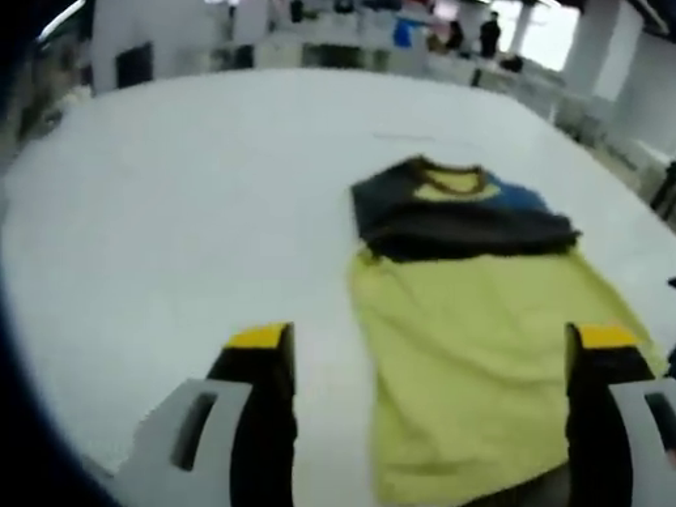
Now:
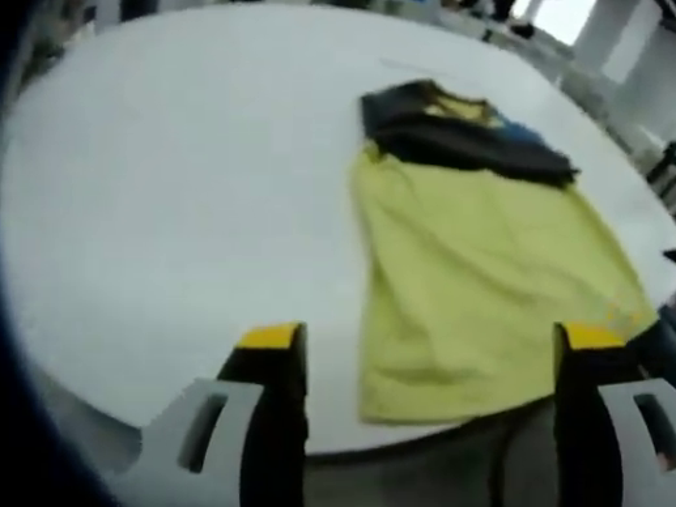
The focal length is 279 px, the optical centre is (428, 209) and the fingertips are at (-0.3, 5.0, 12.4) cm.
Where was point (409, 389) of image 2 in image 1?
[416, 480]
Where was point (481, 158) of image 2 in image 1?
[478, 244]
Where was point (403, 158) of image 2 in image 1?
[398, 259]
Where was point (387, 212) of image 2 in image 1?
[387, 322]
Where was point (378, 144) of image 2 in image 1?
[372, 247]
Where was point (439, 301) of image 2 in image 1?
[441, 403]
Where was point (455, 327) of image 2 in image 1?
[457, 424]
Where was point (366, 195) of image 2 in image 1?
[365, 306]
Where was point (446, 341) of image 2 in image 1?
[449, 438]
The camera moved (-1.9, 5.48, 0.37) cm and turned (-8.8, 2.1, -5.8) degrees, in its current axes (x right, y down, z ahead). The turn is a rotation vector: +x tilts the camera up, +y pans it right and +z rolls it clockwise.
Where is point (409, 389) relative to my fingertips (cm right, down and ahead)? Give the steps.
Same point in image 1: (416, 480)
Lens distortion: too large to triangulate
Depth by eye ≈ 14.7 cm
Right of the camera ≈ -1.2 cm
Down from the camera ≈ 11.2 cm
From the fingertips = (right, down, depth) - fingertips = (-1.2, 11.2, 14.7) - (-0.3, 5.0, 12.4) = (-0.9, 6.2, 2.3) cm
If I closed now, would that point be between the fingertips? no
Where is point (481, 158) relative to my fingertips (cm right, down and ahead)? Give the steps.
Same point in image 1: (478, 244)
Lens distortion: small
With the camera's turn undone = (478, 244) rotated by (8.8, -2.1, 5.8) degrees = (466, 205)
Parallax in y = 205 - 158 = 47 px
Pixels from centre = 205 - 209 = -4 px
Depth = (focal length · move down - pixels from centre · move ahead) / parallax = (279 · 5.48 - (-4) · 0.37) / 47 = (1528.92 - (-1.48)) / 47 = 1530.4 / 47 = 32.6 cm
Right of the camera ≈ 6.4 cm
Down from the camera ≈ -6.1 cm
From the fingertips = (right, down, depth) - fingertips = (6.4, -6.1, 32.6) - (-0.3, 5.0, 12.4) = (6.7, -11.1, 20.2) cm
If I closed now, would that point be between the fingertips? no
